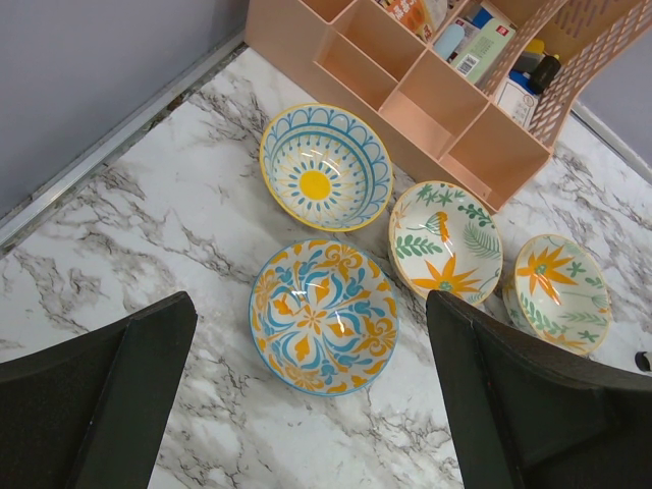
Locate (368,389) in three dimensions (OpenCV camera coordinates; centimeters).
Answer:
(3.4, 12.5, 35.7)

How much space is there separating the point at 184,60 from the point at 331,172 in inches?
7.54

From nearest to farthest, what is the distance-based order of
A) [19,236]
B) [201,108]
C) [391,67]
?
[19,236]
[201,108]
[391,67]

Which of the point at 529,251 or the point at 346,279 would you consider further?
the point at 529,251

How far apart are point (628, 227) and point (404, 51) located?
0.40 m

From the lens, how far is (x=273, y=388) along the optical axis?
331mm

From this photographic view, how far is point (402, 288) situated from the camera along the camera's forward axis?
1.305ft

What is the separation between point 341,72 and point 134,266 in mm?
276

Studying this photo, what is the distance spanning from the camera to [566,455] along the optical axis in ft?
0.21

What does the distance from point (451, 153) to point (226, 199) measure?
0.26 meters

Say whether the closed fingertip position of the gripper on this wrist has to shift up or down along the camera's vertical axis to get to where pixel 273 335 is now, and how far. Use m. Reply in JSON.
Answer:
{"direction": "down", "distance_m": 0.052}

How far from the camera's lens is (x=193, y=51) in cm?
40.9

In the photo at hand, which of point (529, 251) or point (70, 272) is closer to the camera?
point (70, 272)

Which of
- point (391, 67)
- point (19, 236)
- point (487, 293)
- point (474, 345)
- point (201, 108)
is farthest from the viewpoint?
point (391, 67)

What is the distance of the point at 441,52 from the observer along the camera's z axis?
439 millimetres

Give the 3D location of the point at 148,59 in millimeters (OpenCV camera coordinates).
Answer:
(-162, -169, 352)

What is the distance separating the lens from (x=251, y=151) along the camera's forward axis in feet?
1.27

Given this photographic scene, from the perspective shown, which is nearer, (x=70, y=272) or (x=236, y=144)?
(x=70, y=272)

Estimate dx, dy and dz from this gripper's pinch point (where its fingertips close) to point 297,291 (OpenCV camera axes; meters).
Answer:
(-0.021, 0.018, 0.201)

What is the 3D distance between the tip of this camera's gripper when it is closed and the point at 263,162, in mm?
205

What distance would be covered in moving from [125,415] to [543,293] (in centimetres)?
44.8

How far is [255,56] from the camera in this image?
16.63 inches

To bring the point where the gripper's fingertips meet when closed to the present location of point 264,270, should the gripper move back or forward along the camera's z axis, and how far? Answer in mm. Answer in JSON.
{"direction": "forward", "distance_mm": 152}

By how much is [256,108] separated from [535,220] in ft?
1.16

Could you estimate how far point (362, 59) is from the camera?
1.279ft

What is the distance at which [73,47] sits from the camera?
0.27 meters

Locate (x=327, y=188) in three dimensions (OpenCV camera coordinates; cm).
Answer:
(-0.2, -6.0, 39.1)
